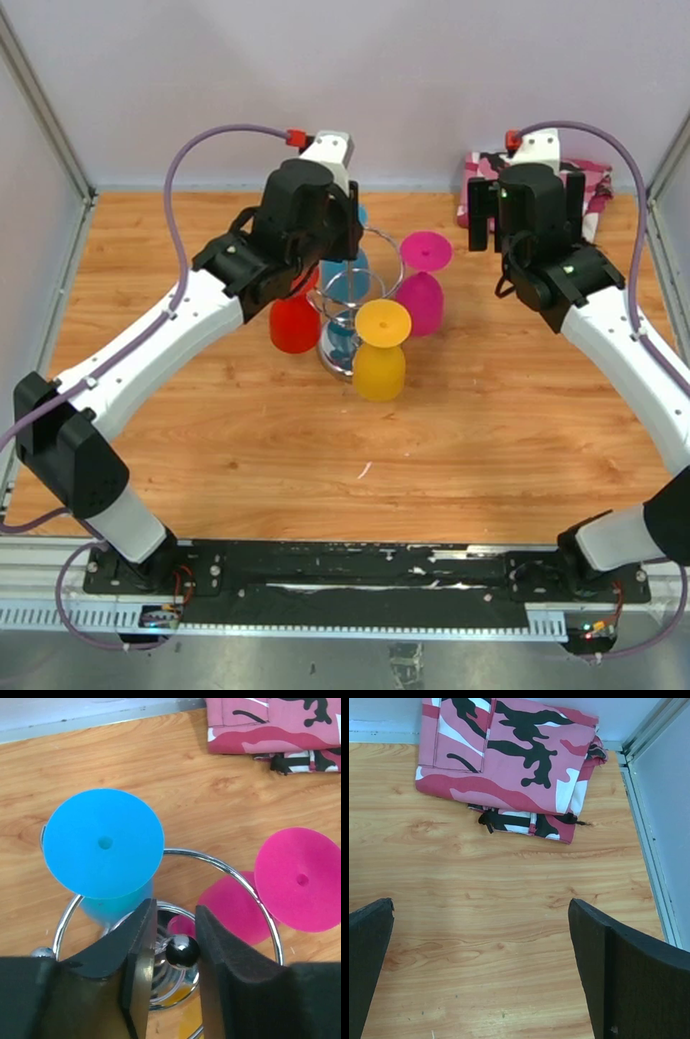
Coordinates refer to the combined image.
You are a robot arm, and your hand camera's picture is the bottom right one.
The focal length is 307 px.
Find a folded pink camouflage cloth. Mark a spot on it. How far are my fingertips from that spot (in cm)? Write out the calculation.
Where the fingertips would meet: pixel (479, 906), depth ≈ 14.9 cm
Folded pink camouflage cloth: pixel (506, 762), depth ≈ 43.5 cm
Forward = object depth - fingertip depth = 43.5 - 14.9 = 28.6 cm
Right of the fingertips ≈ 2.7 cm
Down from the fingertips ≈ -16.8 cm
Total distance = sqrt(forward^2 + right^2 + down^2) = sqrt(28.6^2 + 2.7^2 + (-16.8)^2) = 33.3 cm
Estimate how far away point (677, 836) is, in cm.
52.7
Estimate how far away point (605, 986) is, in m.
0.103
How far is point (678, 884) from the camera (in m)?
0.535
